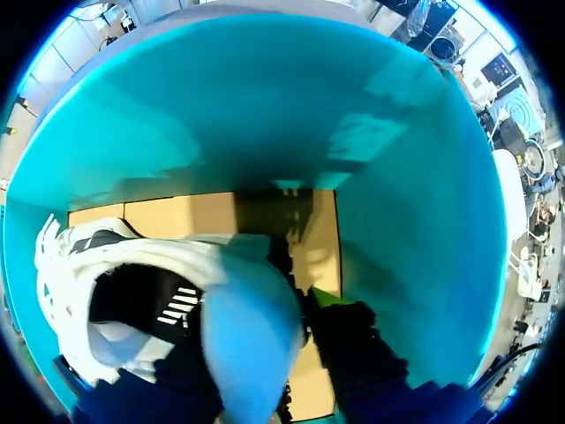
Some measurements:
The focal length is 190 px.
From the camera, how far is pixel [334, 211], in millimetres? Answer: ~160 millimeters
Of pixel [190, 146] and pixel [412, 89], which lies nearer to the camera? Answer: Pixel [412, 89]
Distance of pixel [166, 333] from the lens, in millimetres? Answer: ~89 millimeters
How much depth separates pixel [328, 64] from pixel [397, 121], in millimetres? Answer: ~23 millimeters
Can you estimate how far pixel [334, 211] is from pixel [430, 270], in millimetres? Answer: ~109 millimeters
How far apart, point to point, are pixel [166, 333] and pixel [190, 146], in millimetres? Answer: ~117 millimeters
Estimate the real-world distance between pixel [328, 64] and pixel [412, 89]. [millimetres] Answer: ~32 millimeters
